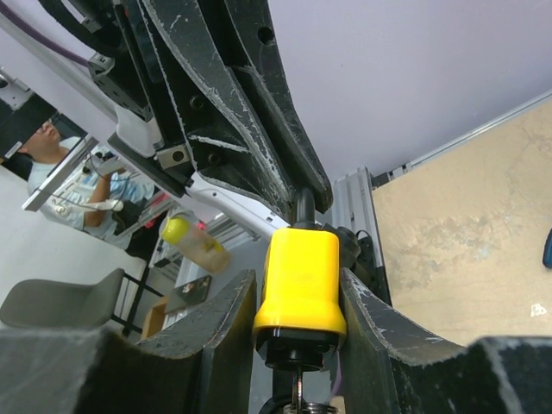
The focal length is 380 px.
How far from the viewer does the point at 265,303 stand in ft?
0.36

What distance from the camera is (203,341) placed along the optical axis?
2.94 inches

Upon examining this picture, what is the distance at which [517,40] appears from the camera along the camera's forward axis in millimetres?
590

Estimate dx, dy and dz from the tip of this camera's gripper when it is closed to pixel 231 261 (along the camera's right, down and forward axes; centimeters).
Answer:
(-11.4, 10.4, 76.7)

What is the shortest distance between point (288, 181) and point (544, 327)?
42.3cm

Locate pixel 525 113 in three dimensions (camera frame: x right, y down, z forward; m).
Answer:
(0.423, -0.159, 0.603)

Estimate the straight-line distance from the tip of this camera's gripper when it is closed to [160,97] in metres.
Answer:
0.12

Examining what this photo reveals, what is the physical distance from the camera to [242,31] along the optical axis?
6.42 inches

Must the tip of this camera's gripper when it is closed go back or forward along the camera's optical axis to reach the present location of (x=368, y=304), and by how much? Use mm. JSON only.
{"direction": "back", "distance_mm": 49}

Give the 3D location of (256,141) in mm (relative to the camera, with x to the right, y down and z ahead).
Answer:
(-7, -26, 149)

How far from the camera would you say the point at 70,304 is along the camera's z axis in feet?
7.78

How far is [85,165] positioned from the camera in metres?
1.28

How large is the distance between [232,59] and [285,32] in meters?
0.51

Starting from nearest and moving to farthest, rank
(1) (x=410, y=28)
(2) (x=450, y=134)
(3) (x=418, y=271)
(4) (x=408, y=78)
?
(3) (x=418, y=271) → (1) (x=410, y=28) → (4) (x=408, y=78) → (2) (x=450, y=134)

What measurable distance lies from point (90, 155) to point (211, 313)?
129.9cm

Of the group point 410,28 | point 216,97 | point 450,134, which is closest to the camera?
point 216,97

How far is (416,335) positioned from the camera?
7.5cm

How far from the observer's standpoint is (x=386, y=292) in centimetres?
57.2

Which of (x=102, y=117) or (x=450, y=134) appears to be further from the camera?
(x=102, y=117)

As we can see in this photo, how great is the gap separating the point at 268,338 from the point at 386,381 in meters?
0.05

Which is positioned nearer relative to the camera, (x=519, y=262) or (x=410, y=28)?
(x=519, y=262)

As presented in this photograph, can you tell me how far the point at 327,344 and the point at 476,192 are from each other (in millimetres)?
564

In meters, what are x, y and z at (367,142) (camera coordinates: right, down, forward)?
(0.188, -0.131, 0.753)

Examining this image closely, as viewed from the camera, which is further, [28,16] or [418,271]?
[28,16]

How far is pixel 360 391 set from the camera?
3.55 inches

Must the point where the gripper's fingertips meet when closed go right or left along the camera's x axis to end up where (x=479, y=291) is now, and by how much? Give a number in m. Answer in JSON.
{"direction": "right", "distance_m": 0.263}
